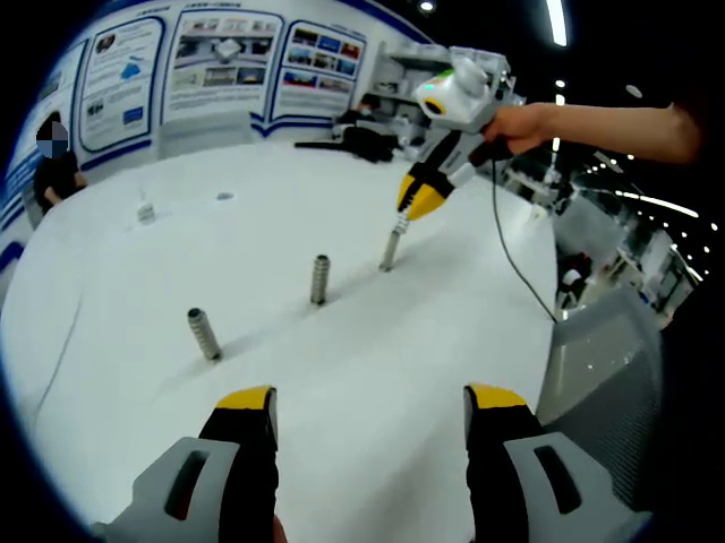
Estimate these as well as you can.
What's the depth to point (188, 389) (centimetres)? 14.0 cm
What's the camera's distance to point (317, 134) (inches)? 86.8 in
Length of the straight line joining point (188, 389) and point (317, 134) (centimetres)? 265.2 cm
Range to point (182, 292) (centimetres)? 21.1 cm
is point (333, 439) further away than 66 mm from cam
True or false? True
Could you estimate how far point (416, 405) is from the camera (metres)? 0.183 m
